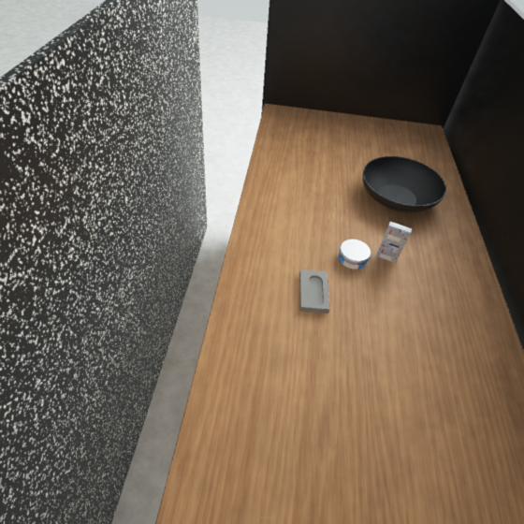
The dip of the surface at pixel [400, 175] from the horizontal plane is 35 degrees.
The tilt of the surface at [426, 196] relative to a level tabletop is 32 degrees.
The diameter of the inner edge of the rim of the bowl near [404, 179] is 24.9 cm.
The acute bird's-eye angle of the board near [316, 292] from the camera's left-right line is 87 degrees.
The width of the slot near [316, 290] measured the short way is 3.4 cm.
